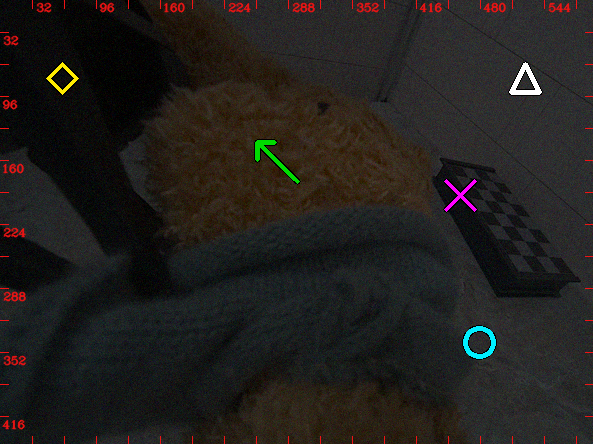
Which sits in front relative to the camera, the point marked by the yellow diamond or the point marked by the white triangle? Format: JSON {"value": "point marked by the yellow diamond"}
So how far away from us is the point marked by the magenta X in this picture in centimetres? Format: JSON {"value_cm": 49.3}
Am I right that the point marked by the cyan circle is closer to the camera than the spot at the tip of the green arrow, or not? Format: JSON {"value": false}
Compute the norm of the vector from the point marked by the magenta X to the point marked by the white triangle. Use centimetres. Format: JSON {"value_cm": 22.9}
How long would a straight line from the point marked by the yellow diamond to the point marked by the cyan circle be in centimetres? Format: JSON {"value_cm": 40.4}
